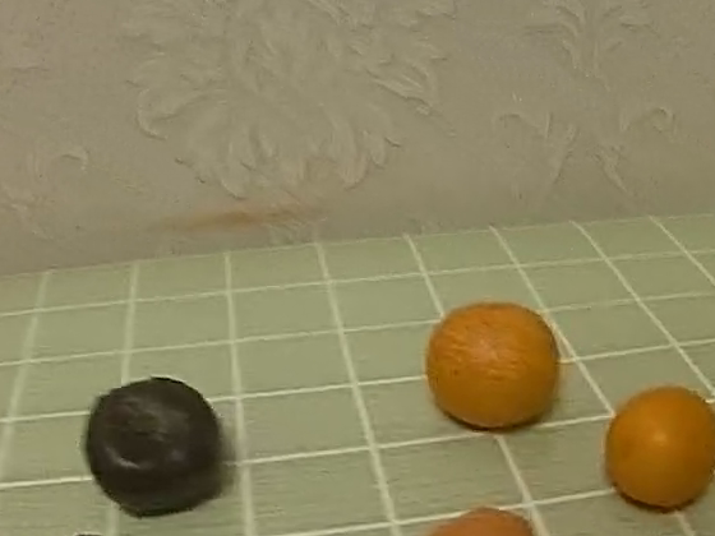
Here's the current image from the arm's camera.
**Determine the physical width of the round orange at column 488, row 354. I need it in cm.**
3.9

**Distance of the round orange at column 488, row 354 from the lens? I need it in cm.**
27.6

